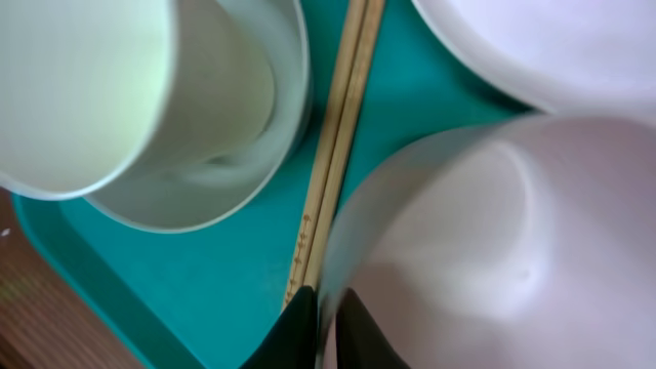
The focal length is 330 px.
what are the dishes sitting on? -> a teal tray
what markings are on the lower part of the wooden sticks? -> there are small dark marks running along them.
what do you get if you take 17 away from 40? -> 40 minus 17 is 23.
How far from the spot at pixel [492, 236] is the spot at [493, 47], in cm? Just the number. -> 7.0
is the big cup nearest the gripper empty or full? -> empty
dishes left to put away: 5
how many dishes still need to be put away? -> there are 5 dishes left to put away.
